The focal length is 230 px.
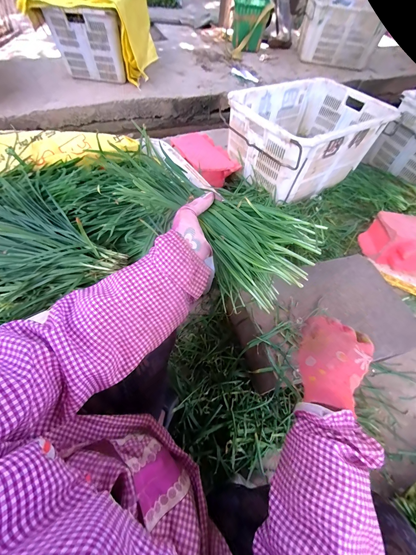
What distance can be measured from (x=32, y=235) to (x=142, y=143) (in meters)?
0.448

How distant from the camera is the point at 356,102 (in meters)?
1.128

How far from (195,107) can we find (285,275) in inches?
70.86

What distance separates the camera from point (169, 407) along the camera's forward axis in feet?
1.908

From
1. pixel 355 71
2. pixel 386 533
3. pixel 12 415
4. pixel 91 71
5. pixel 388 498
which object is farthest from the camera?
pixel 355 71

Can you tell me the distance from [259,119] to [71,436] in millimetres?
1061

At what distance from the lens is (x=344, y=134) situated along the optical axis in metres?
0.867

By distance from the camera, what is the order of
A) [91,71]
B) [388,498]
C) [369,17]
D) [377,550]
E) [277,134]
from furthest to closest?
[369,17] → [91,71] → [277,134] → [388,498] → [377,550]

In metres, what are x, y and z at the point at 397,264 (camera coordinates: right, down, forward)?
(0.715, -0.049, 0.854)

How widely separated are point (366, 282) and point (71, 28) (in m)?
2.023

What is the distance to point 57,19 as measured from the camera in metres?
1.277

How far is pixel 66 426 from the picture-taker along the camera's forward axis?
1.055ft

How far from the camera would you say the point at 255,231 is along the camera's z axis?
0.352 metres

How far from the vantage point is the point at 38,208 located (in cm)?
51.6

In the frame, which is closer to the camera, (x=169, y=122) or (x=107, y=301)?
(x=107, y=301)

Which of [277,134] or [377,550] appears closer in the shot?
[377,550]

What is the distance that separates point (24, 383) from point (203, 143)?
123.2 centimetres

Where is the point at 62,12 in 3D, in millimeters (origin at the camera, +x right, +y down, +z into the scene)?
(-809, -1469, 1260)

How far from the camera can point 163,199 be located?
0.366 metres

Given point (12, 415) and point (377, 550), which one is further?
point (377, 550)

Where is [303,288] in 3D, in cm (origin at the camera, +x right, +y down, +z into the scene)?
(27.1, 3.1, 64.0)

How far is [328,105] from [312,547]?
160.7 cm

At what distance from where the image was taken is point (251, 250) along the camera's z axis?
349 mm
